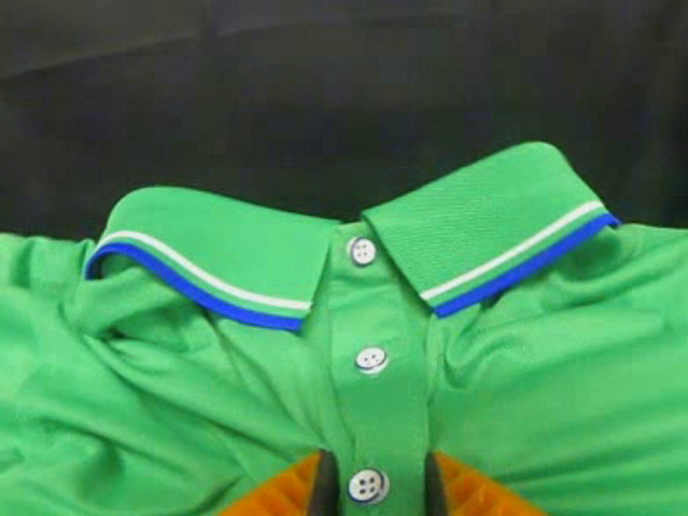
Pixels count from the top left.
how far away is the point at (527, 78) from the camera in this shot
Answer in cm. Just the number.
64.3

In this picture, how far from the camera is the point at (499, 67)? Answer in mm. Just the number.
630

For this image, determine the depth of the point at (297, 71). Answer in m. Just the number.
0.609

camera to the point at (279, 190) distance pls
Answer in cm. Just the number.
69.6

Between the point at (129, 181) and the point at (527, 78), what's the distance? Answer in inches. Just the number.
19.9

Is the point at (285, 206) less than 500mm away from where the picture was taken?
no

